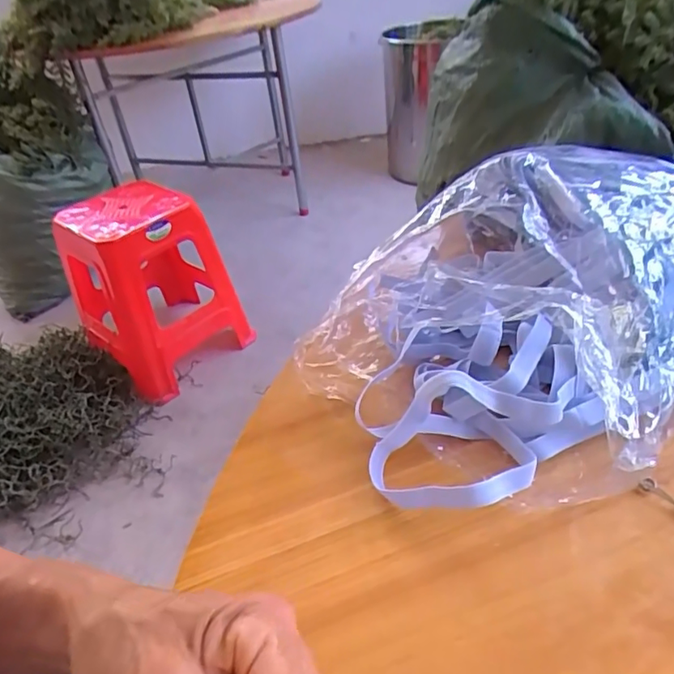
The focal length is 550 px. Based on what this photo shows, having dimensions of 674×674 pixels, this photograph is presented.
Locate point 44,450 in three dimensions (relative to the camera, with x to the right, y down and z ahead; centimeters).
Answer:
(-68.5, 26.7, 129.2)

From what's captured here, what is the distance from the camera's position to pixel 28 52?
180.9cm

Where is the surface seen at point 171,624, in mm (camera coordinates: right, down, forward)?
(-57, 99, 189)

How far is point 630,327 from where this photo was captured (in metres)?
0.270

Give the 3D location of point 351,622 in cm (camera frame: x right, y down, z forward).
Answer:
(0.6, 13.0, 25.0)

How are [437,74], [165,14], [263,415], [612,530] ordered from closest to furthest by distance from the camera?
[612,530] → [263,415] → [437,74] → [165,14]

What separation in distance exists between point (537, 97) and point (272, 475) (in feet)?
1.805

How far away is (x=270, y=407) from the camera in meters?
0.375

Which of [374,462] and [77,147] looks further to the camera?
[77,147]

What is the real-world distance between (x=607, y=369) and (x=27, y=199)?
196.0 cm

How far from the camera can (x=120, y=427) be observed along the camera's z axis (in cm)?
140.0

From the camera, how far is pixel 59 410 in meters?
1.377

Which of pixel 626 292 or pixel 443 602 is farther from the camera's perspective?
pixel 626 292

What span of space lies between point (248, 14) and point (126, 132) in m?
0.795

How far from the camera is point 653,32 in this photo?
57.4cm

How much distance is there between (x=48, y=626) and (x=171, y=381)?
4.398 ft

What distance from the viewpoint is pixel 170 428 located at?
1460 mm

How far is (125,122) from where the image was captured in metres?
2.592

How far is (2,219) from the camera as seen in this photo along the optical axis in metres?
1.822

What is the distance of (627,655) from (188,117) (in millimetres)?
2631

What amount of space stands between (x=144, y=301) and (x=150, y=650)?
131.9 cm

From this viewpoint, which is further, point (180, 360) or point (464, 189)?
point (180, 360)

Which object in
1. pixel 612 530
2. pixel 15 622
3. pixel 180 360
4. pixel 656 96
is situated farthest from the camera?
pixel 180 360
